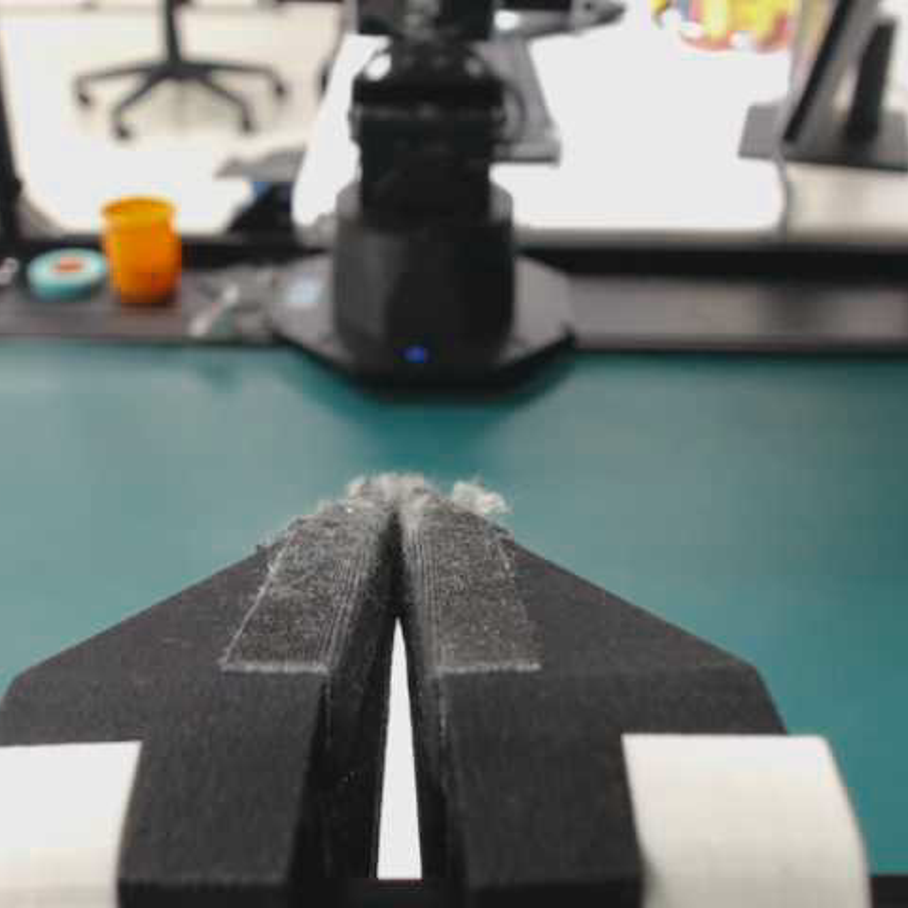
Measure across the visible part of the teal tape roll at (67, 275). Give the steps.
Real span ≈ 6.2 cm
Edges: (25, 274), (106, 274)
Span in the image = 106 - 25 = 81 px
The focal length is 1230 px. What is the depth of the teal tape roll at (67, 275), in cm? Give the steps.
Distance from the camera = focal length · real span / span in the image = 1230 · 6.2 / 81 = 94.1 cm
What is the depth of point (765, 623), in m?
0.60
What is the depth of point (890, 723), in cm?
54.4
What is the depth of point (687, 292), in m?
0.95
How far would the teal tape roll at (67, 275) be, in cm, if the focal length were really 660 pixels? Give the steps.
Distance from the camera = focal length · real span / span in the image = 660 · 6.2 / 81 = 50.5 cm
